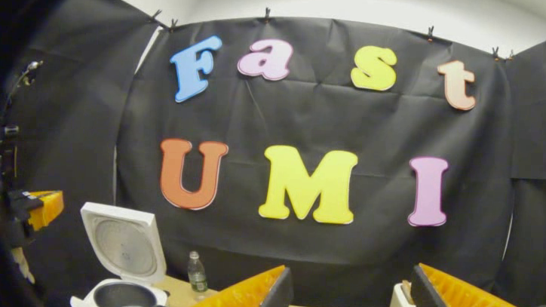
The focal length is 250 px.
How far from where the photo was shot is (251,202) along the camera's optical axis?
2.947 feet

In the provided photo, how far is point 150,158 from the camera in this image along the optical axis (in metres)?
0.953

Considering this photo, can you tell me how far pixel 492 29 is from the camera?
86.4 centimetres

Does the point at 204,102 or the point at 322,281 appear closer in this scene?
the point at 322,281

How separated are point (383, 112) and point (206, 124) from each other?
2.372ft

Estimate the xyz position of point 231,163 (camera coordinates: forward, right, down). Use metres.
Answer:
(0.935, -0.164, 0.040)

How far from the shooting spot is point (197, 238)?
0.894 meters

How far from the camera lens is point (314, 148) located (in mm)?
916

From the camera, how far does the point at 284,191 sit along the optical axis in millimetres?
895

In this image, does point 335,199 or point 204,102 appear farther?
point 204,102

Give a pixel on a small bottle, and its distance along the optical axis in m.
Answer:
(197, 272), 0.699 m

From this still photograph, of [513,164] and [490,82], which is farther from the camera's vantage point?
[490,82]

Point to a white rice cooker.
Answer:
[125, 280]

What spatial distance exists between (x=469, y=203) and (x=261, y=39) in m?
1.251

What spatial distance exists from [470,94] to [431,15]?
2.092 feet

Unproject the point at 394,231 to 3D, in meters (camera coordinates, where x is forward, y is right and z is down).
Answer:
(0.771, 0.437, 0.328)

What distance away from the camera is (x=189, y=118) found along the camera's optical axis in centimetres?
97.9

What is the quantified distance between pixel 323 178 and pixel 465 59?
3.356 ft

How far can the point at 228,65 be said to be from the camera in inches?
40.24
